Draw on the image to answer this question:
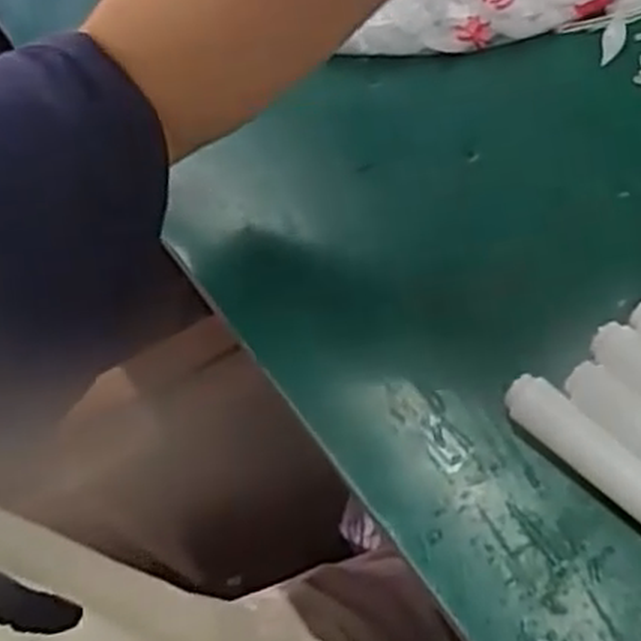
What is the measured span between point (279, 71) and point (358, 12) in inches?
1.55

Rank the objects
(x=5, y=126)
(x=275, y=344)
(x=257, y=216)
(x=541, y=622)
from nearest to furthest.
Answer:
1. (x=5, y=126)
2. (x=541, y=622)
3. (x=275, y=344)
4. (x=257, y=216)

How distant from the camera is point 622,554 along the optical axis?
320 millimetres

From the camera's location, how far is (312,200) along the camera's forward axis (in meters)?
0.44

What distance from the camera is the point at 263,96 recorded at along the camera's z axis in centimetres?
34.2

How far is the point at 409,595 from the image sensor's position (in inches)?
22.47

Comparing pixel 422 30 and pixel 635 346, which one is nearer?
pixel 635 346

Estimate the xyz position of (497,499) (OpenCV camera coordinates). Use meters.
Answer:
(0.067, 0.067, 0.341)

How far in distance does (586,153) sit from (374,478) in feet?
0.61

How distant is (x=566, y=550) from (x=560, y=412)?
0.05 m

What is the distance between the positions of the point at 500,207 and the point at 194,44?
16.7 cm

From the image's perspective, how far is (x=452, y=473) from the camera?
0.35 meters

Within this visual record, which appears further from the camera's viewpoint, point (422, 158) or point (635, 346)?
point (422, 158)

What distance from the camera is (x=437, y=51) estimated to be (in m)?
0.46

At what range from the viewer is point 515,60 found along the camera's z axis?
45.5 centimetres

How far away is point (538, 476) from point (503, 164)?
0.521 feet

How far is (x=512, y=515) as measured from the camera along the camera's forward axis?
336mm

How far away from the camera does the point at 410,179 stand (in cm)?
43.3

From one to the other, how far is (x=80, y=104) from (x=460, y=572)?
0.707 ft

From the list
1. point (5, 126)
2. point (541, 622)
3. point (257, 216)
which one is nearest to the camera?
point (5, 126)

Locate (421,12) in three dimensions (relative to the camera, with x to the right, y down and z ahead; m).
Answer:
(0.053, -0.162, 0.455)

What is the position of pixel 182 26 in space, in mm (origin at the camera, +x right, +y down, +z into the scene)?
(-50, -106, 318)
